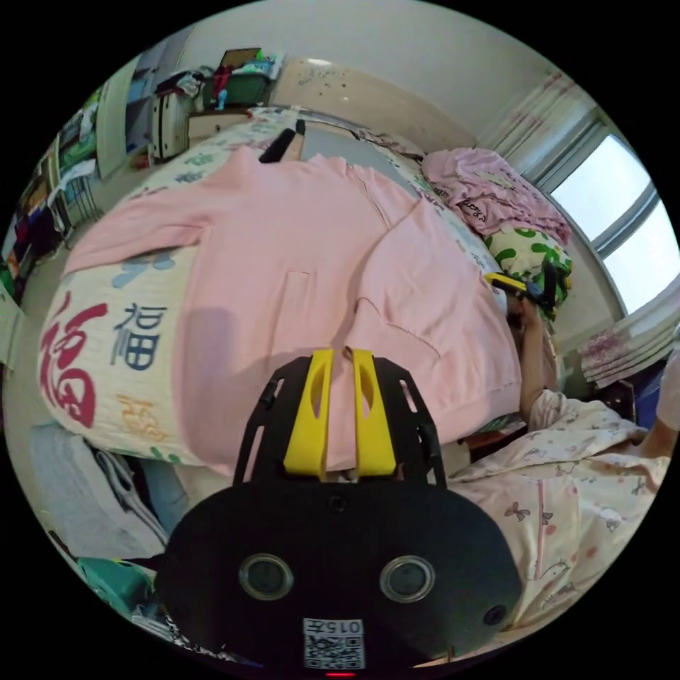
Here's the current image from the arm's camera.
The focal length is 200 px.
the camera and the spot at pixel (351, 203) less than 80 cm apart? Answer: Yes
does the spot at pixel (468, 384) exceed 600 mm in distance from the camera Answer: No
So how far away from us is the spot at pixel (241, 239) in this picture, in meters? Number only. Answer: 0.306
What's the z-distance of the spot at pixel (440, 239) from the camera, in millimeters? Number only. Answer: 625
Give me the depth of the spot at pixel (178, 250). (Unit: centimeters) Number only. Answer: 29.0
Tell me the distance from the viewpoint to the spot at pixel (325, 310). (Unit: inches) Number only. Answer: 12.4
